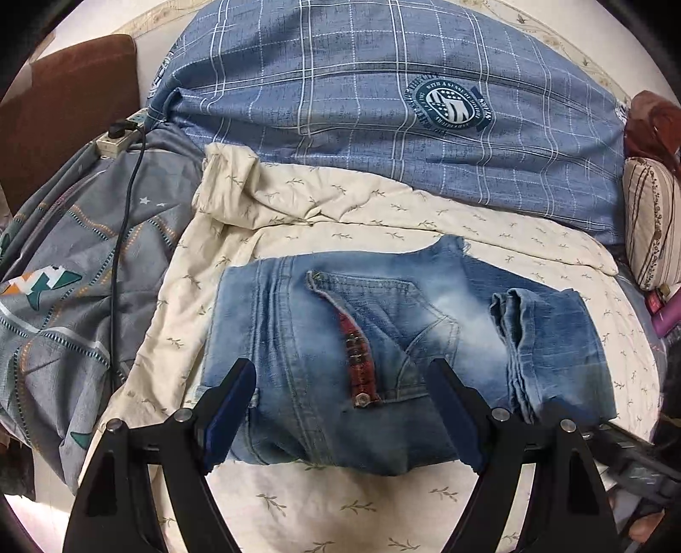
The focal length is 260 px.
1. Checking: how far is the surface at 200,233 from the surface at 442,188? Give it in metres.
Approximately 0.359 m.
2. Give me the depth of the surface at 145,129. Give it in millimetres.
Approximately 306 mm.
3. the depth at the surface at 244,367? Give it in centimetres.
Approximately 10.5 cm.
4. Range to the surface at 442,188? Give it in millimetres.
Approximately 375 mm.
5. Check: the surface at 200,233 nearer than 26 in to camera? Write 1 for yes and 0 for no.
1
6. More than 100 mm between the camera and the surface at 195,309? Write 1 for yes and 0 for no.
1
